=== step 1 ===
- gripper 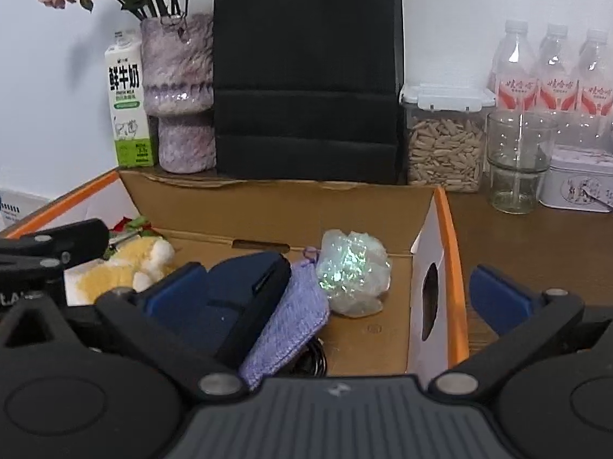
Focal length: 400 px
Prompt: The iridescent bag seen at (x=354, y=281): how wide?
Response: I'd put it at 5.4 cm.

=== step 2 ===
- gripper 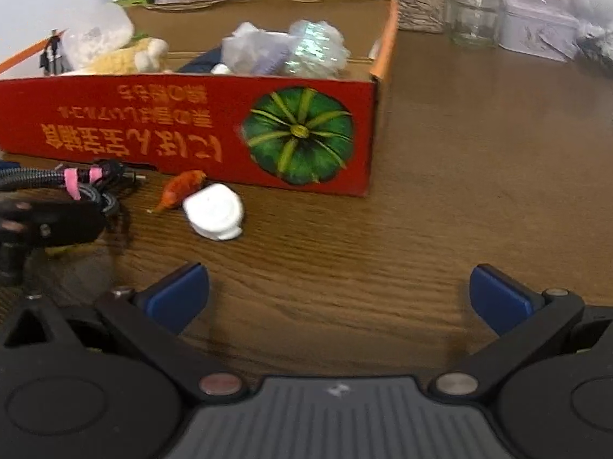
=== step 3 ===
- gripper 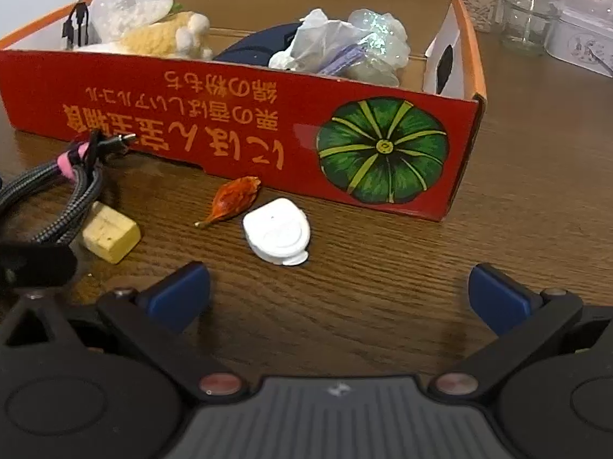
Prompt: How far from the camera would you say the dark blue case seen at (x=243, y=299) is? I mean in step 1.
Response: Roughly 23.5 cm from the viewpoint.

